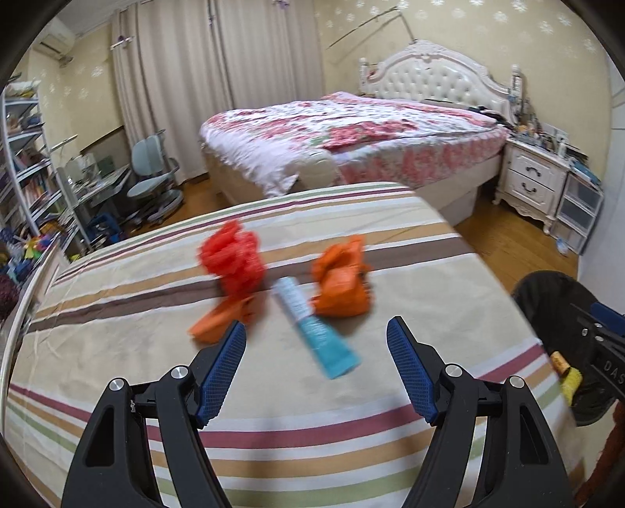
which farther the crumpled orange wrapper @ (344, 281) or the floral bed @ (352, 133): floral bed
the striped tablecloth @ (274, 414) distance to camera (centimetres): 13
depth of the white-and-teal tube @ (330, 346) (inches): 6
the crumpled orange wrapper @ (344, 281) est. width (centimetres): 4
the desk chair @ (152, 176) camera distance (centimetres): 190
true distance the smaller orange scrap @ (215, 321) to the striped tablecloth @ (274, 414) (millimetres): 82
